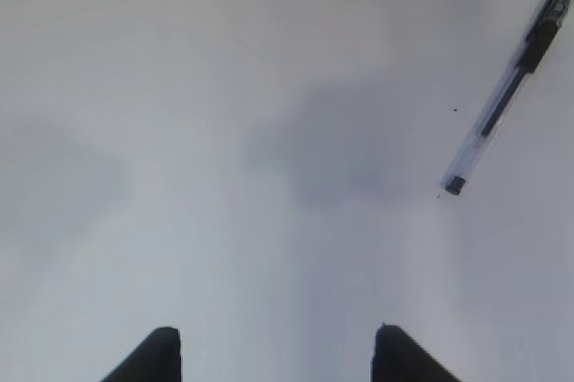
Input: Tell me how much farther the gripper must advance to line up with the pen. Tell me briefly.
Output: 216 mm ahead.
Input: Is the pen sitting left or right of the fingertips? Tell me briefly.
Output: Should be right.
